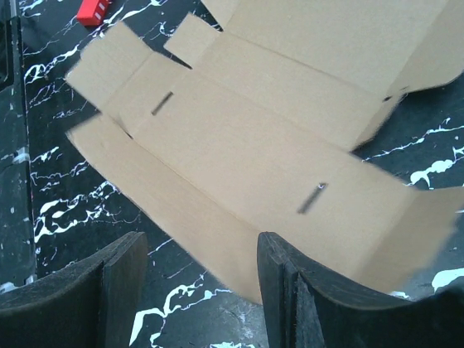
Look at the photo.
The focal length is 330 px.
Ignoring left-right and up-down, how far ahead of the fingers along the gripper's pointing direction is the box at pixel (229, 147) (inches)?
5.4 in
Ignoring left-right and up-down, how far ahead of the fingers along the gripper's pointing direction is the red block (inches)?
13.6 in
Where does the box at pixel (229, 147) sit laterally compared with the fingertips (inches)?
0.9 in right
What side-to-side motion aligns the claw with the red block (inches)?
5.6 in left
